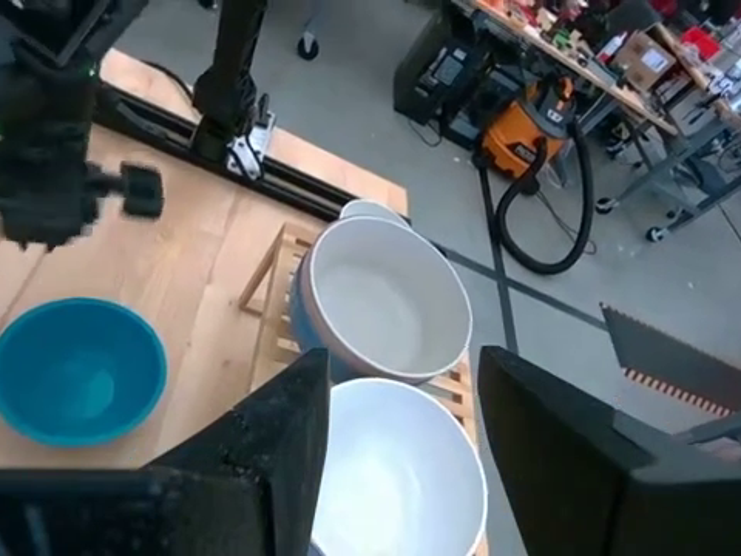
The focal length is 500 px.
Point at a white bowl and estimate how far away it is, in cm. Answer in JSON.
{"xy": [385, 300], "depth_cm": 52.8}
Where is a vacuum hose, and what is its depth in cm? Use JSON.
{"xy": [539, 267], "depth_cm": 272.6}
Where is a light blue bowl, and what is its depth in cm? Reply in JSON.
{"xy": [76, 379], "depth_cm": 52.9}
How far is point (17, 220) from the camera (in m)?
0.335
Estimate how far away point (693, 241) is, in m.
4.176
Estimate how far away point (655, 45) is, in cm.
313.7
